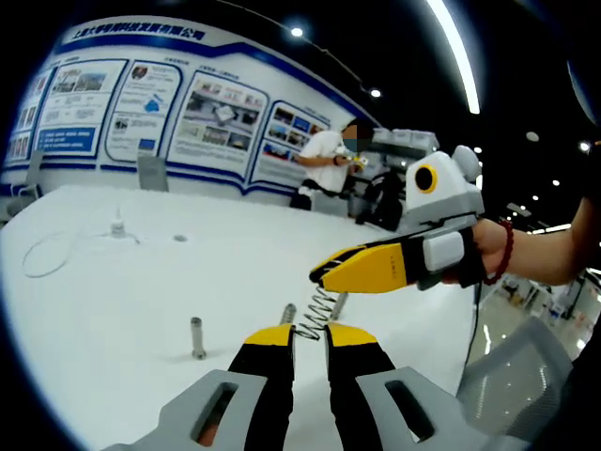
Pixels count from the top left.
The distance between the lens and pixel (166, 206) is 0.618 meters.
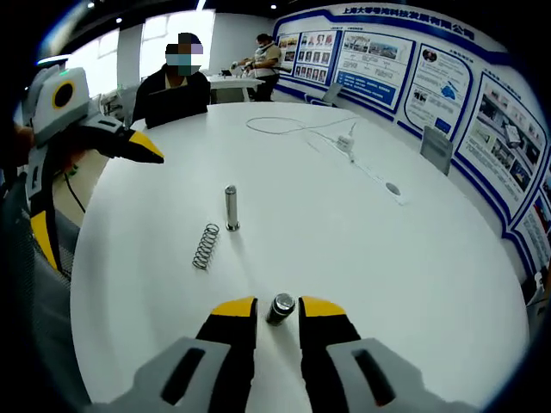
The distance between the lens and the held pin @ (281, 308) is 0.103 meters.
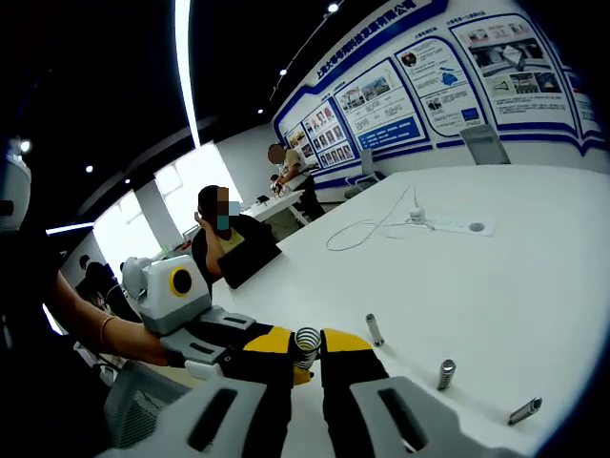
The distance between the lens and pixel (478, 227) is 0.329 meters.
